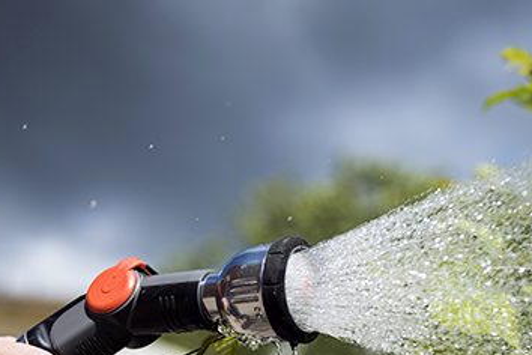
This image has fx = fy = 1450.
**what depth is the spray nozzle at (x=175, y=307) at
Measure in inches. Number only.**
36.1

